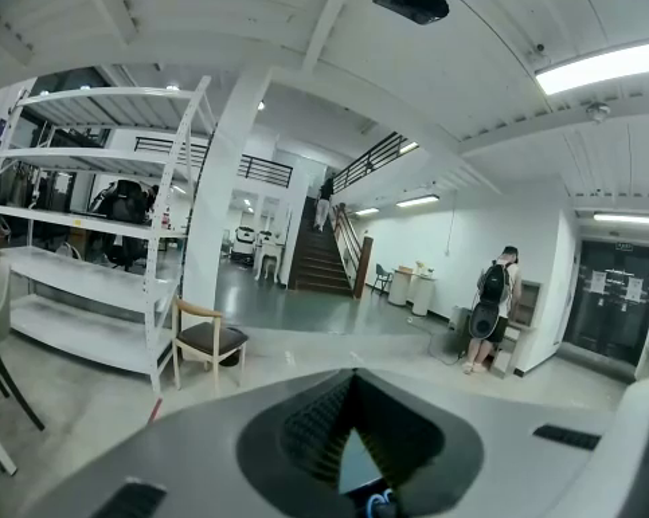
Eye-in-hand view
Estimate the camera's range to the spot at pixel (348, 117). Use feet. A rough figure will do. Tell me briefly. 18 ft from the camera.
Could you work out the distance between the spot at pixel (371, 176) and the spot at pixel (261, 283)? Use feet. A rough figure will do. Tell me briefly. About 10 ft apart.
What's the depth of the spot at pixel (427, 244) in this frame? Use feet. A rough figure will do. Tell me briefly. It's roughly 13 ft from the lens.
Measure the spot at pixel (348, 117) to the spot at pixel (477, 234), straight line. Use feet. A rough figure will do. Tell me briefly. About 16 ft.
